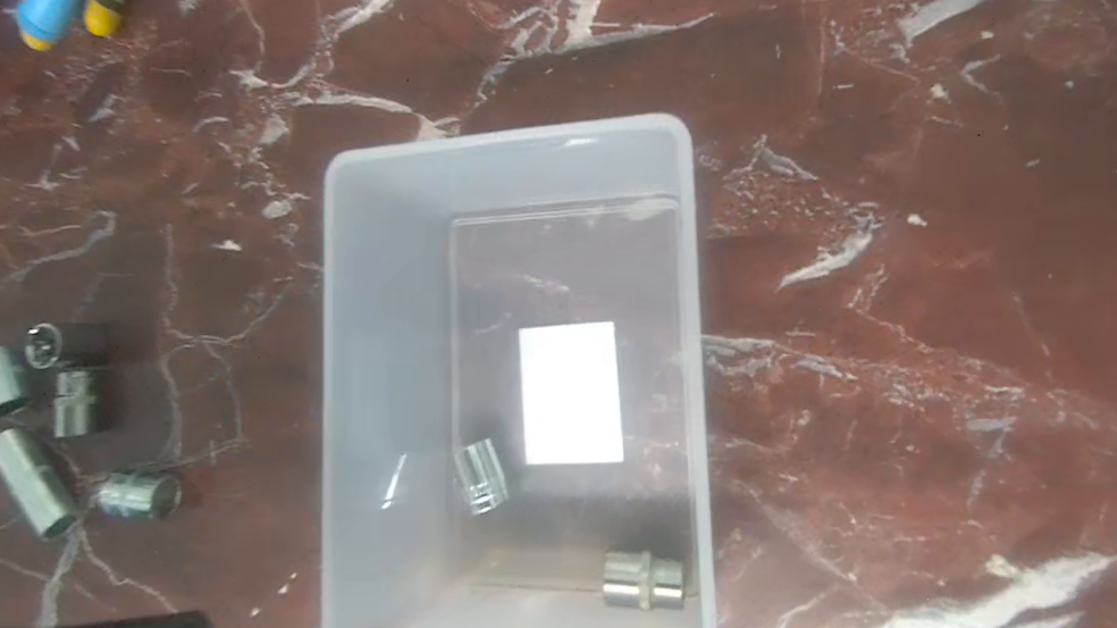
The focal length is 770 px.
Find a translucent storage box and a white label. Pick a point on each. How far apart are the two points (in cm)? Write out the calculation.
Translucent storage box: at (512, 249), depth: about 28.7 cm
White label: at (573, 391), depth: about 27.4 cm
Gap across the image: about 5.2 cm
Depth gap = 28.7 - 27.4 = 1.3 cm
Total distance = sqrt(gap across the image^2 + depth gap^2) = sqrt(5.2^2 + 1.3^2) = 5.4 cm
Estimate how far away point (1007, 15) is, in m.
0.25
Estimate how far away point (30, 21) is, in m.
0.34
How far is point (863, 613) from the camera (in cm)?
24.1
